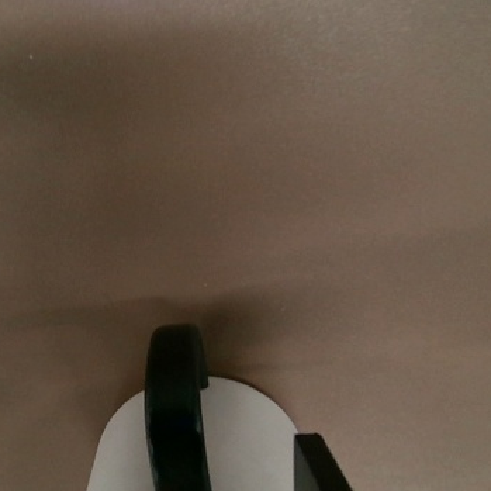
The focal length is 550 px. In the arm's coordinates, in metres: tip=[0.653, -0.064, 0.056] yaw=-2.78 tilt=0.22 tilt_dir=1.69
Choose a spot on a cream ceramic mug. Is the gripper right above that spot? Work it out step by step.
Cream ceramic mug: pixel (186, 490)
Where the gripper would land: (140, 445)
Error right in the image: about 0.014 m
Error up in the image: about -0.003 m
Image right, in the arm's axes = (cos(yaw), sin(yaw)) = (cos(-2.78), sin(-2.78)) = (-0.935, -0.354)
Image up, in the arm's axes = (-sin(yaw), cos(yaw)) = (0.354, -0.935)
Move = error right * image right + error up * image up = 0.014 * (-0.935, -0.354) + (-0.003) * (0.354, -0.935) = (-0.014, -0.002) m
Target = tip + move = (0.653, -0.064) + (-0.014, -0.002) = (0.639, -0.066) m
Distance to move = sqrt((-0.014)^2 + (-0.002)^2) = 0.014 m
Lined up (within 0.02 m)? 0.014 < 0.02, so yes
